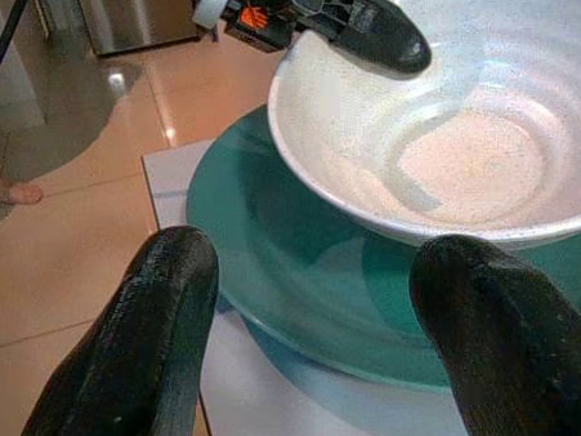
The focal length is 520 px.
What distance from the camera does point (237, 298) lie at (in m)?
0.222

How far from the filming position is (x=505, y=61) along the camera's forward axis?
0.854 feet

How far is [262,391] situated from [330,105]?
13.7cm

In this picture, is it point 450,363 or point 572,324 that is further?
point 450,363

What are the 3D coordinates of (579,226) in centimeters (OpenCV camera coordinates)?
(8.8, 0.3, 16.0)

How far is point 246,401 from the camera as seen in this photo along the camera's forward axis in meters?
0.209

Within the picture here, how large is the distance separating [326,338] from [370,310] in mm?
29

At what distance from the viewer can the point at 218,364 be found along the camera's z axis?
22.3 cm

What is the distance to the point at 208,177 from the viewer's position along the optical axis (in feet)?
0.922

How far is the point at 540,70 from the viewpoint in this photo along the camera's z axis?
25.3cm

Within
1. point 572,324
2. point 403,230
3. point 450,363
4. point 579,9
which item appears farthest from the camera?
point 579,9

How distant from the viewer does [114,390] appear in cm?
5.9

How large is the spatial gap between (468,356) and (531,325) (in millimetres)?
17

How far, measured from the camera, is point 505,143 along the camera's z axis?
10.09 inches

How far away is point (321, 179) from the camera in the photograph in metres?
0.221

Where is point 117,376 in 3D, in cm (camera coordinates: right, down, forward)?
(-2.0, 1.8, 6.0)

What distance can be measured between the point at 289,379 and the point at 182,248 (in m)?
0.141

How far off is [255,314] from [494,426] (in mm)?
146

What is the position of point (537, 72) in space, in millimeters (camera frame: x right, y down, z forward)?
(120, -71, 254)

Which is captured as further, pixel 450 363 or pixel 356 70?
pixel 356 70

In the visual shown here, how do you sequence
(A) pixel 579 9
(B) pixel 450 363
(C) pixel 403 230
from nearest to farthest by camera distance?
(B) pixel 450 363
(C) pixel 403 230
(A) pixel 579 9

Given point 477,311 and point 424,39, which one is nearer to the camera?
point 477,311

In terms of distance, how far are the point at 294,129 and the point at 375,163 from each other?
52 millimetres
